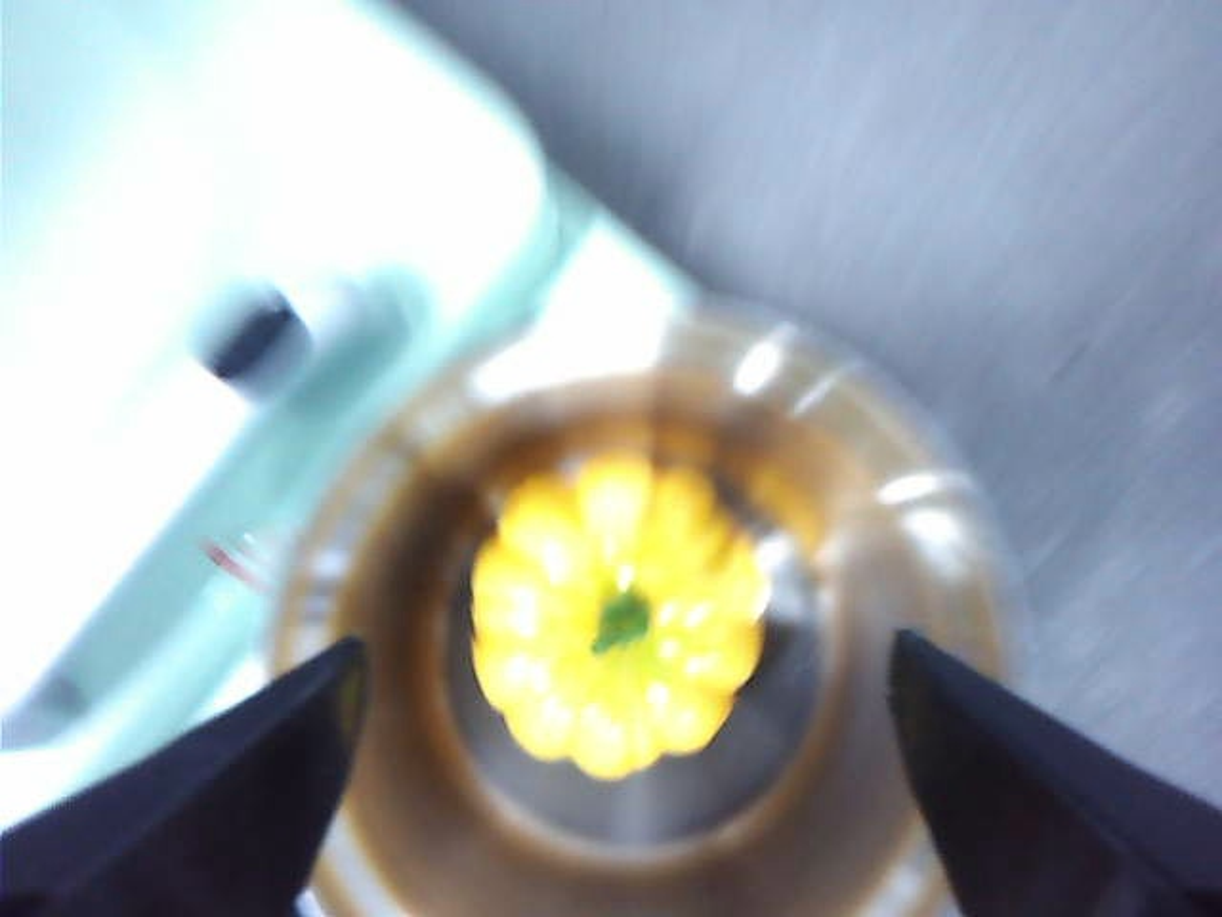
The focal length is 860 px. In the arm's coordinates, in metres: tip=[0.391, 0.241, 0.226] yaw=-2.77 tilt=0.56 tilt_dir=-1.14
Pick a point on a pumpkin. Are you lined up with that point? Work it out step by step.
Pumpkin: pixel (615, 633)
Where the gripper would land: (640, 646)
Gap right in the picture ≈ -0.006 m
Gap up in the picture ≈ 0.003 m
Picture right, in the arm's axes = (cos(yaw), sin(yaw)) = (cos(-2.77), sin(-2.77)) = (-0.932, -0.363)
Picture up, in the arm's axes = (-sin(yaw), cos(yaw)) = (0.363, -0.932)
Move = gap right × picture right + gap up × picture up = -0.006 × (-0.932, -0.363) + 0.003 × (0.363, -0.932) = (0.007, -0.001) m
Goal = tip + move = (0.391, 0.241) + (0.007, -0.001) = (0.398, 0.240) m
Length of the move = √(0.007² + (-0.001)²) = 0.007 m
Lined up (within 0.02 m)? 0.007 < 0.02, so yes
